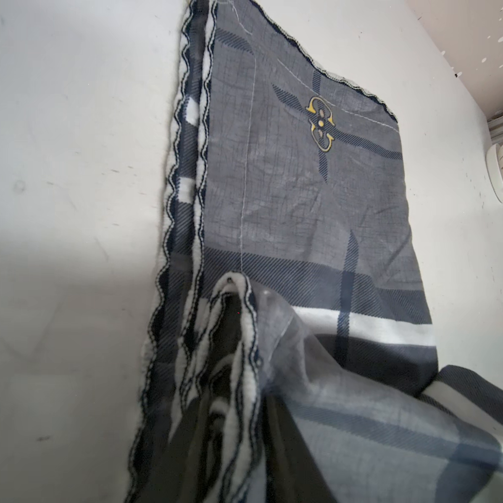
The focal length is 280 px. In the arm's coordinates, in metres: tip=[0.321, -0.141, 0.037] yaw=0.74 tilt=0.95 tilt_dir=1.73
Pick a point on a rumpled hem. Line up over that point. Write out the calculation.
Rumpled hem: pixel (245, 349)
Spot straight below the gripper: (201, 394)
Error right in the picture ≈ -0.012 m (measured parallel to the ground, though from here the point appears right of the landing spot)
Error up in the picture ≈ 0.018 m
Picture right, in the arm's axes = (cos(yaw), sin(yaw)) = (cos(0.74), sin(0.74)) = (0.738, 0.674)
Picture up, in the arm's axes = (-sin(yaw), cos(yaw)) = (-0.674, 0.738)
Move = error right × picture right + error up × picture up = -0.012 × (0.738, 0.674) + 0.018 × (-0.674, 0.738) = (-0.021, 0.005) m
New position = tip + move = (0.321, -0.141) + (-0.021, 0.005) = (0.300, -0.136) m
Distance to move = √((-0.021)² + 0.005²) = 0.022 m
Already lined up (within 0.02 m)? 0.022 ≥ 0.02, so no
